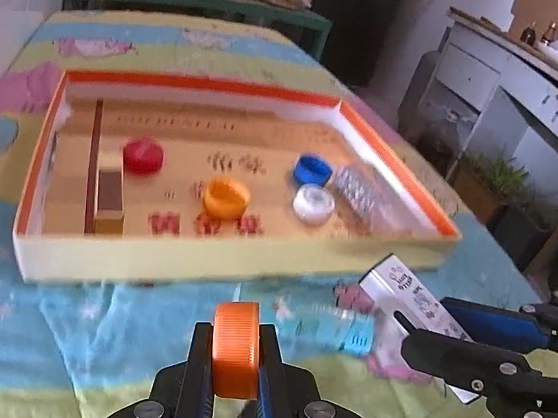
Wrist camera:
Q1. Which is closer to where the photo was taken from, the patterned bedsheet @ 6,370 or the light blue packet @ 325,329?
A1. the patterned bedsheet

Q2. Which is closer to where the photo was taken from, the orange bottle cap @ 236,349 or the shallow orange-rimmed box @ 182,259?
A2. the orange bottle cap

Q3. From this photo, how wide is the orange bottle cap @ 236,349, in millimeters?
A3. approx. 13 mm

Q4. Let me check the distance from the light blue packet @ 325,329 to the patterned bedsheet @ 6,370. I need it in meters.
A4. approx. 0.163 m

